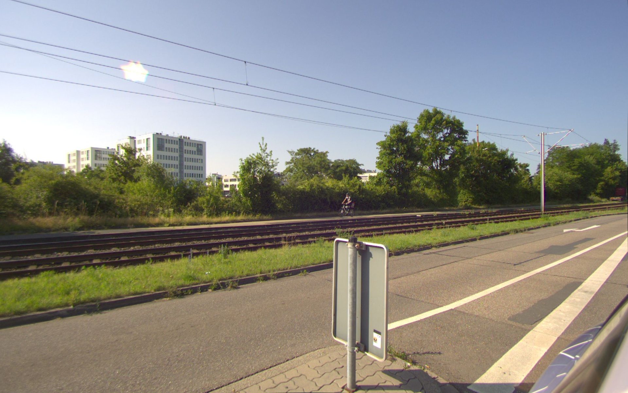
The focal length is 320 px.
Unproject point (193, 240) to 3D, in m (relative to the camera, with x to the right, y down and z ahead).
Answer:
(-4.51, 1.80, 12.64)

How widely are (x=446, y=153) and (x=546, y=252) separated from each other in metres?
33.2

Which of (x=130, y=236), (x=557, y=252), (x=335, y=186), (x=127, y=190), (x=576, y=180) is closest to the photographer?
(x=557, y=252)

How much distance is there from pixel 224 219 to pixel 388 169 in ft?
60.8

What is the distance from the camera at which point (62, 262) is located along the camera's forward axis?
344 inches

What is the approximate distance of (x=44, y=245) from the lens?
11274mm

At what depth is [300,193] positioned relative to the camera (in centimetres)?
2699

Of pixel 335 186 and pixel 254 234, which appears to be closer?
pixel 254 234

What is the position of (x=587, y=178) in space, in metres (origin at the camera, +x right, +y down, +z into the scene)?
(58.70, -2.89, 68.55)

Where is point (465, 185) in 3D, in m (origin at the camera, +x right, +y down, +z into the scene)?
(22.43, -0.93, 46.70)

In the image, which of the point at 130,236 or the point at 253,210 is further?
the point at 253,210

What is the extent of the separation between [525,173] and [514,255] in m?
50.5

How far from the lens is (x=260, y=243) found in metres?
12.1

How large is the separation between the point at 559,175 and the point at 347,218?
57.5m

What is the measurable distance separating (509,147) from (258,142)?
141ft

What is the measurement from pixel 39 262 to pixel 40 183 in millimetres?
13118

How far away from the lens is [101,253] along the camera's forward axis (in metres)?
9.28

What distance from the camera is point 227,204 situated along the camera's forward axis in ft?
79.8

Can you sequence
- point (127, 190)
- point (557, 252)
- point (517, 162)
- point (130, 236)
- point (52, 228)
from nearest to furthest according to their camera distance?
point (557, 252) < point (130, 236) < point (52, 228) < point (127, 190) < point (517, 162)

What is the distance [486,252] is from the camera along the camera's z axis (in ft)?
29.7

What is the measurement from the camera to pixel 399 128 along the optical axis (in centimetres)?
3373

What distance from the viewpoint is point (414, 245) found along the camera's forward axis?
959 cm

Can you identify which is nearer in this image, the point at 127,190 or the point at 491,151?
the point at 127,190
